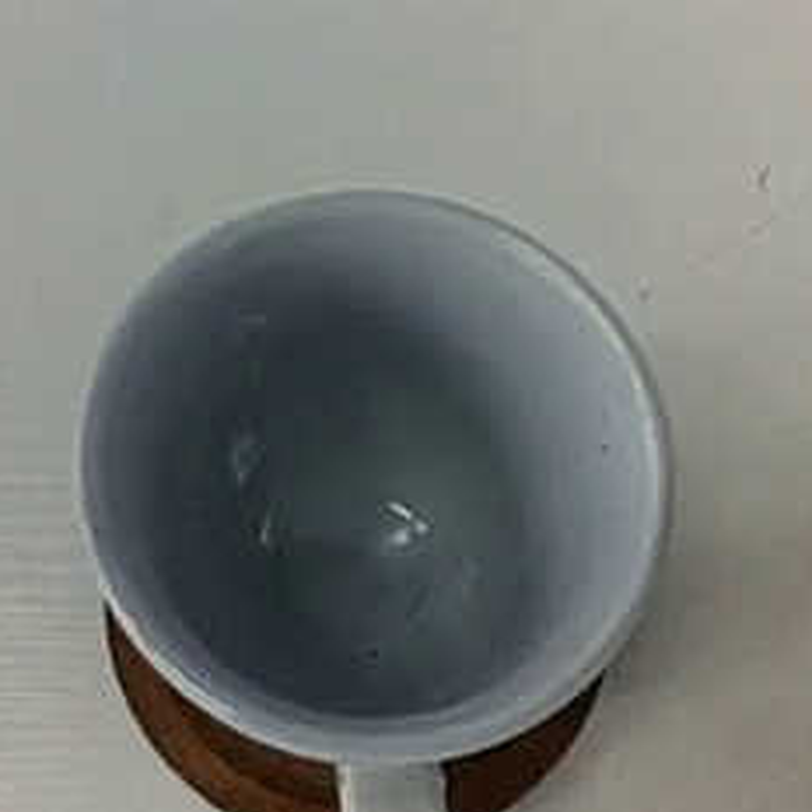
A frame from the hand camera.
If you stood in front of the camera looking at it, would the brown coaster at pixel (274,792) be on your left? No.
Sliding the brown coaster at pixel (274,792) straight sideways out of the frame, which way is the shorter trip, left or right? Left.
